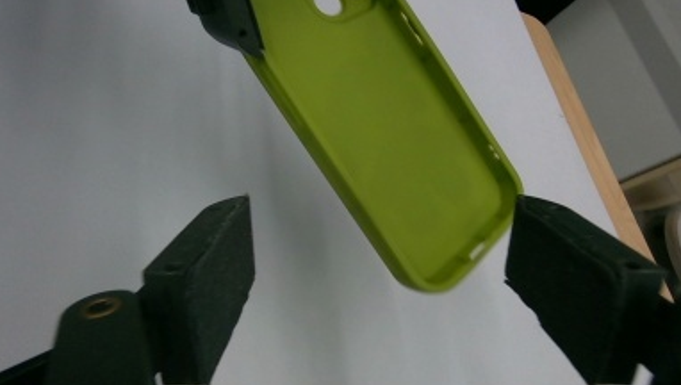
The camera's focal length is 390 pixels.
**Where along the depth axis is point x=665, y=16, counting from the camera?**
about 118.2cm

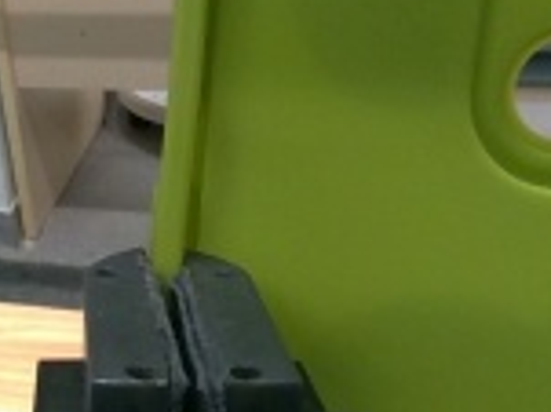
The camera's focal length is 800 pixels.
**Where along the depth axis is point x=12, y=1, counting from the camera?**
about 129.5cm

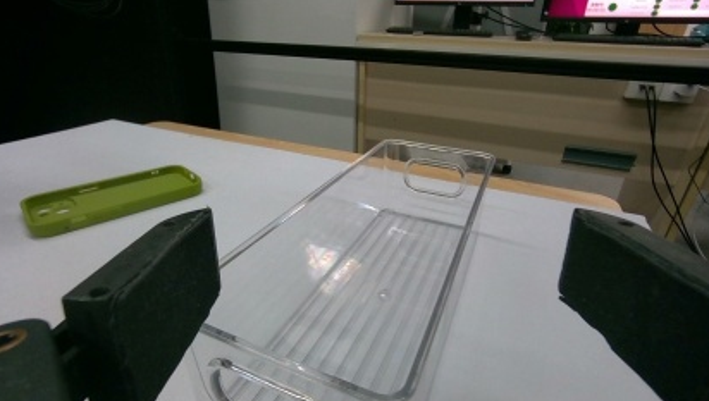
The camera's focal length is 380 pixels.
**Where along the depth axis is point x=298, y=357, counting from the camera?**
about 20.8cm

